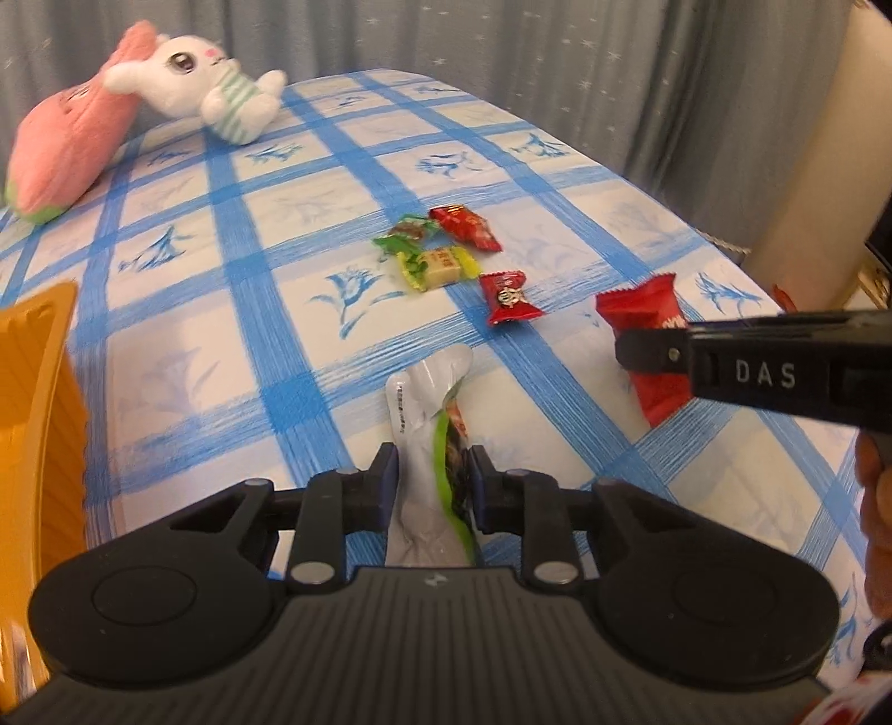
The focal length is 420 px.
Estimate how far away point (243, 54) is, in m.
0.474
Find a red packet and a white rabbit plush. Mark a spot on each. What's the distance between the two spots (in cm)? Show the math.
Red packet: at (460, 222), depth: about 25.4 cm
White rabbit plush: at (187, 76), depth: about 27.0 cm
Offset in the image plane: about 30.0 cm
Depth offset = 27.0 - 25.4 = 1.6 cm
Straight-line distance = sqrt(offset in the image plane^2 + depth offset^2) = sqrt(30.0^2 + 1.6^2) = 30.0 cm
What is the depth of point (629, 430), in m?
0.185
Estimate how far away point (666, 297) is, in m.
0.169
